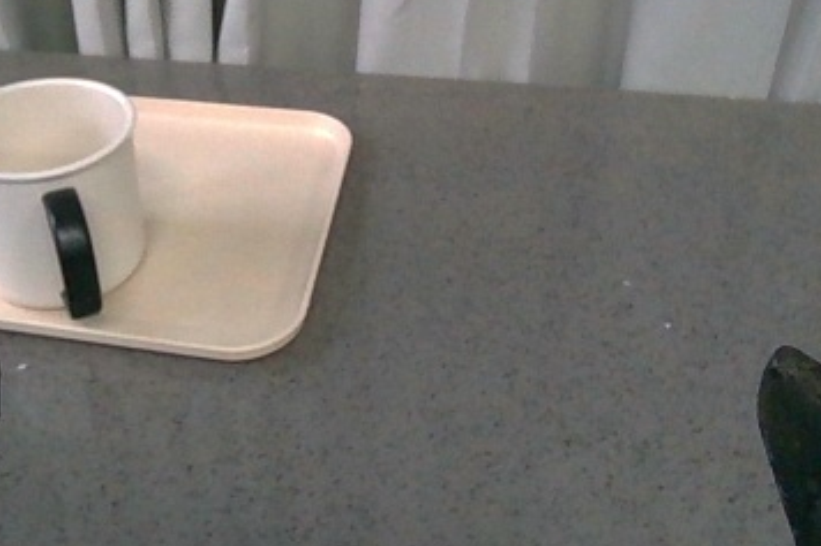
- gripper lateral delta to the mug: left by 10.9 cm
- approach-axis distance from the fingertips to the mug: 26.8 cm
